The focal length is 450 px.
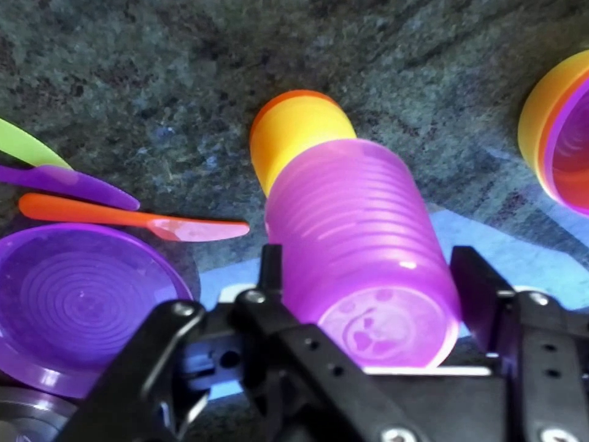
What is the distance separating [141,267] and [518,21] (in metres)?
0.338

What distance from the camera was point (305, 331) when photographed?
9.9 centimetres

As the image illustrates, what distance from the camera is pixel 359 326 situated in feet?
0.487

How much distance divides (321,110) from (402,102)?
7.8 centimetres

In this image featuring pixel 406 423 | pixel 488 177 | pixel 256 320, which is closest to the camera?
pixel 406 423

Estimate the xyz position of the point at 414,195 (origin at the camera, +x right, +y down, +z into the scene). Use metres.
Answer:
(0.050, -0.011, 0.188)

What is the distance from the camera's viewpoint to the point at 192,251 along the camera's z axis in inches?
14.81

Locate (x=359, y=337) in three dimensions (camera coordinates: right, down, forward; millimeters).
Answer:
(22, 39, 151)

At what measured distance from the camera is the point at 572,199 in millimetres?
334

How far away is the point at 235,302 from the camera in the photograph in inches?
4.74

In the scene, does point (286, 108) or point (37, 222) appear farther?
point (37, 222)

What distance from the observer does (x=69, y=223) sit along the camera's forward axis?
0.338 meters

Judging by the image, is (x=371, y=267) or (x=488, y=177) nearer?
(x=371, y=267)

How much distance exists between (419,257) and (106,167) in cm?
26.2

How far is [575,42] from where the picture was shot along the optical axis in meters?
0.331

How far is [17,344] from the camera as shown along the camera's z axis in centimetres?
38.8

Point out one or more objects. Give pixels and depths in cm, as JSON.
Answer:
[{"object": "yellow cup", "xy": [300, 126], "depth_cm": 27.1}, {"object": "purple cup", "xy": [359, 227], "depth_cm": 15.7}]

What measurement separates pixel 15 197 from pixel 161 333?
11.62 inches
